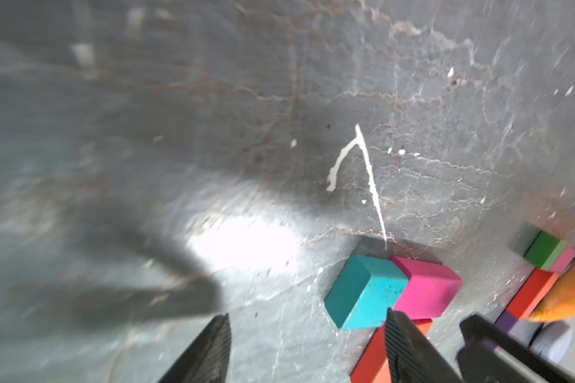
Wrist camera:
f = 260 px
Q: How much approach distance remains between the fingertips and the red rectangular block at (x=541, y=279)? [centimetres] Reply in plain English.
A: Projected onto the approach axis, the distance from the fingertips to the red rectangular block at (x=541, y=279) comes to 14.0 cm.
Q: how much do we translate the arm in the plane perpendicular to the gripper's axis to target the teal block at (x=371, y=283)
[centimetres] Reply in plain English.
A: To face the teal block at (x=371, y=283) head-on, the hand should translate 2.7 cm to the right and 0.2 cm up.
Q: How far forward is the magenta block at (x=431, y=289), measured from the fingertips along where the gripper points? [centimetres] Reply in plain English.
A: The forward distance from the fingertips along the gripper's pointing direction to the magenta block at (x=431, y=289) is 4.1 cm.
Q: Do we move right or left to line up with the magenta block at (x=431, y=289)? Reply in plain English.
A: Measured against the claw, the magenta block at (x=431, y=289) lies right.
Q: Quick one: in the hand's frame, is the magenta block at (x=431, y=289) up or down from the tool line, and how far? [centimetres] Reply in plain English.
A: The up/down offset of the magenta block at (x=431, y=289) from the tool axis, in the tool frame, is 2.5 cm down.
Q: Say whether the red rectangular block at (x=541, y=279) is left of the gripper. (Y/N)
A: N
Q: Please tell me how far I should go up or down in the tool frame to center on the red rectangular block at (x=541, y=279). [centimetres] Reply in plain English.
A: The gripper's vertical error to the red rectangular block at (x=541, y=279), expressed in its own frame, is 12.1 cm down.
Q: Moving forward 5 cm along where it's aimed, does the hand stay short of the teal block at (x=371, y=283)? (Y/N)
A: N
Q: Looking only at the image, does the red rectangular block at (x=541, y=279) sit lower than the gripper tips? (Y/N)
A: N.
